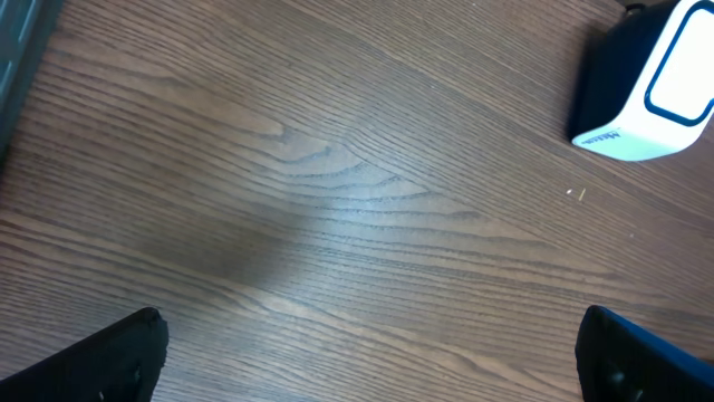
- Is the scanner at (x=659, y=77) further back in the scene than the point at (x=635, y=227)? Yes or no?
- No.
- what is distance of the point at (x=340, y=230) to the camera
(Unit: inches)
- 11.4 in.
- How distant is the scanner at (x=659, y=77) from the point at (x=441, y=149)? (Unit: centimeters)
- 17.7 cm.
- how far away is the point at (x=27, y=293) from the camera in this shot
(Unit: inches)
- 9.1 in.
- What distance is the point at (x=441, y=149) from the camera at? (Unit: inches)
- 12.3 in.
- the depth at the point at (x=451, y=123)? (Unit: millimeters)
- 314 mm.
